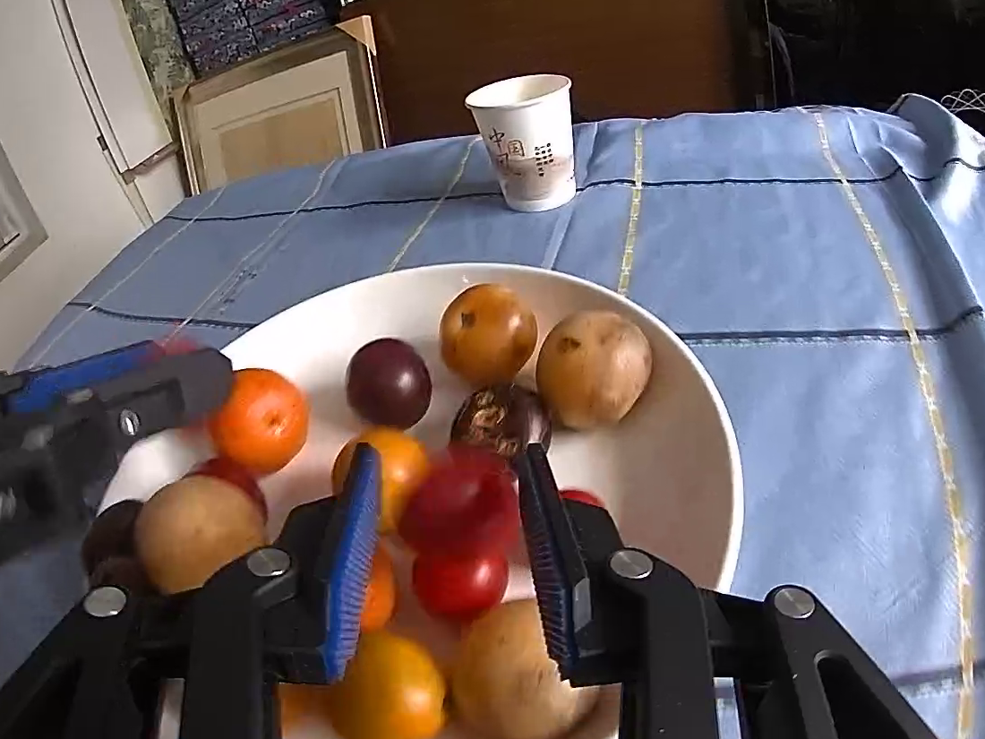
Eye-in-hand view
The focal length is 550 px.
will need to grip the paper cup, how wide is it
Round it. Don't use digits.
Six centimetres.
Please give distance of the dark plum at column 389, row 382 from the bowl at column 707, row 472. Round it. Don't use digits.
Thirteen centimetres.
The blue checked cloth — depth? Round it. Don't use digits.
Twenty-three centimetres.
